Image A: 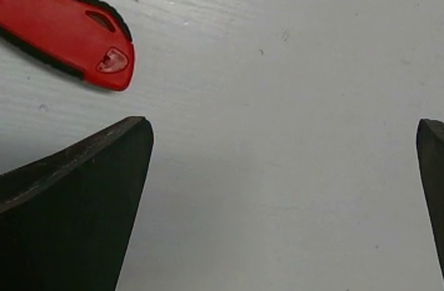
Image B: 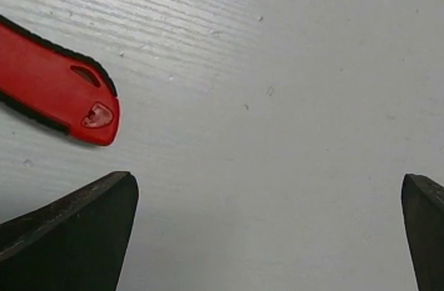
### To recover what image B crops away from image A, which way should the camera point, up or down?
down

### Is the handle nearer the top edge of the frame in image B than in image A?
no

